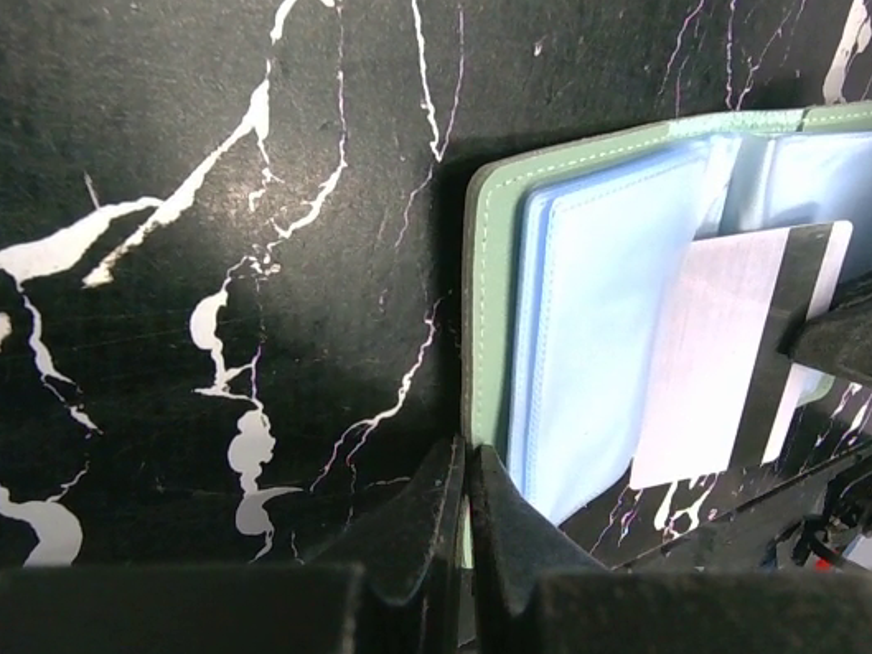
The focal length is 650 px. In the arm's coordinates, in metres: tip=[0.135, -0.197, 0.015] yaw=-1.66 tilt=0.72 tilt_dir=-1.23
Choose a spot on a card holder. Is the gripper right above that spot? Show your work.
Card holder: pixel (609, 233)
Going straight down, the gripper lands at: (457, 447)
Offset right in the image ≈ 0.030 m
Offset up in the image ≈ 0.050 m
Image right, in the arm's axes = (cos(yaw), sin(yaw)) = (cos(-1.66), sin(-1.66)) = (-0.089, -0.996)
Image up, in the arm's axes = (-sin(yaw), cos(yaw)) = (0.996, -0.089)
Move = offset right * image right + offset up * image up = 0.030 * (-0.089, -0.996) + 0.050 * (0.996, -0.089) = (0.047, -0.034) m
Goal = tip + move = (0.135, -0.197) + (0.047, -0.034) = (0.182, -0.231) m
Distance to move = sqrt(0.047^2 + (-0.034)^2) = 0.058 m
Lined up (within 0.02 m)? 0.058 >= 0.02, so no
